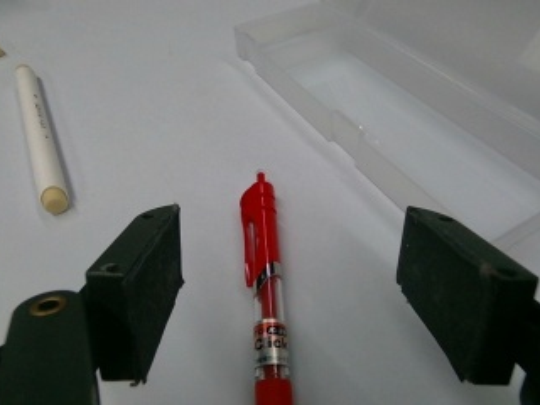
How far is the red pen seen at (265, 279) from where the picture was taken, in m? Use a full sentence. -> Looking through the camera, the red pen seen at (265, 279) is about 0.140 m away.
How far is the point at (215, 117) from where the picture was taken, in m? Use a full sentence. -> Looking through the camera, the point at (215, 117) is about 0.221 m away.
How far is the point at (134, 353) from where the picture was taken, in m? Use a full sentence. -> Looking through the camera, the point at (134, 353) is about 0.069 m away.
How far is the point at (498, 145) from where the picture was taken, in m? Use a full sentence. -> Looking through the camera, the point at (498, 145) is about 0.198 m away.
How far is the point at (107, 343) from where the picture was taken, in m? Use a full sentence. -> Looking through the camera, the point at (107, 343) is about 0.068 m away.
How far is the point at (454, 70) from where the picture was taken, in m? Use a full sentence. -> Looking through the camera, the point at (454, 70) is about 0.245 m away.
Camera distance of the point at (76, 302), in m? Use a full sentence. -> The point at (76, 302) appears at a camera distance of 0.064 m.
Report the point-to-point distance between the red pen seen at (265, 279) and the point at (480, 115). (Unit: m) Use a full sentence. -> The straight-line distance between the red pen seen at (265, 279) and the point at (480, 115) is 0.162 m.
